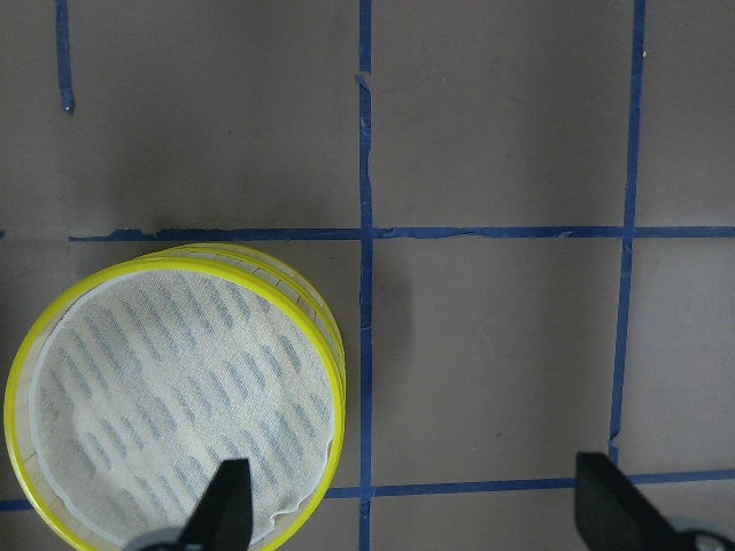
In this photo, does point (221, 52) lie less than 300 millimeters from the point the shot was taken from? True or false?
Answer: false
What's the camera's distance to point (208, 72)? A rough figure will do. Tell me briefly.
Answer: 432 millimeters from the camera.
What's the camera's distance to point (165, 479)? A rough figure will do. Answer in a sentence.
Answer: I'd say 385 millimeters.
What depth does the camera see point (183, 108) at? A rough figure will do. Tell me briefly.
Answer: Looks like 435 millimeters.
Report the depth difference of point (434, 450) with respect to point (106, 431). A rough figure will do. Tell me briefly.
Answer: Roughly 116 millimeters farther from the camera.
